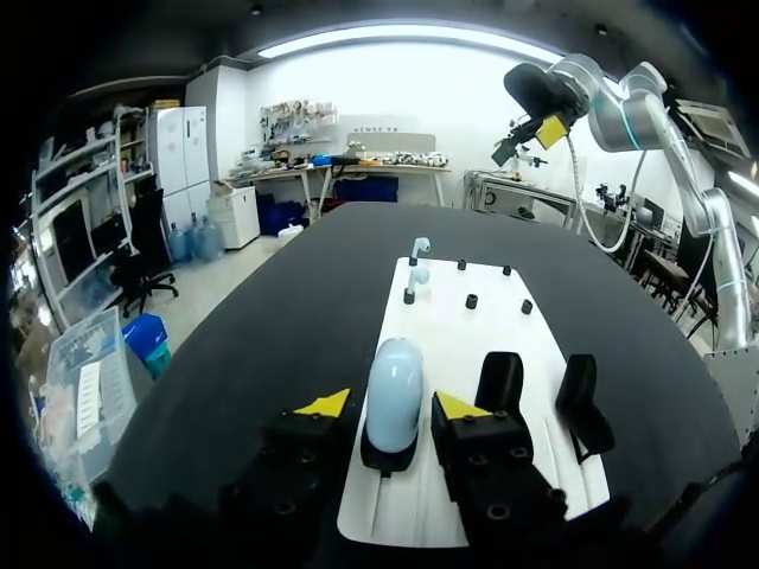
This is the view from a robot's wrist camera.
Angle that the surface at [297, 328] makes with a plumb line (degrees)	90
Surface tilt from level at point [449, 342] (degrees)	0
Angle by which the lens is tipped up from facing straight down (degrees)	59
